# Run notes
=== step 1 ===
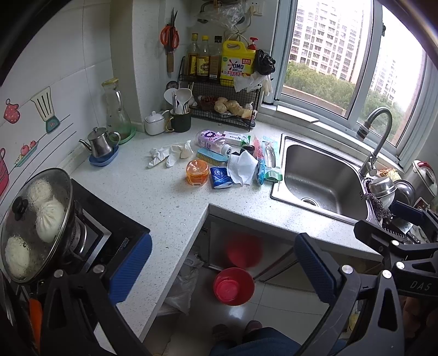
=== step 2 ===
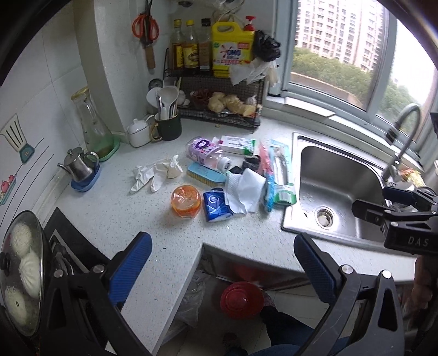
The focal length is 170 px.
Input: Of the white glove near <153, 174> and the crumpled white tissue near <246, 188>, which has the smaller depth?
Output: the crumpled white tissue
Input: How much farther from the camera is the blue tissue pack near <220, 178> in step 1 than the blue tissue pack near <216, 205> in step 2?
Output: 110 mm
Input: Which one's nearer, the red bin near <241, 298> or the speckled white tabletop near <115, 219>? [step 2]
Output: the speckled white tabletop
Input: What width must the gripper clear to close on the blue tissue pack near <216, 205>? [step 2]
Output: ~49 mm
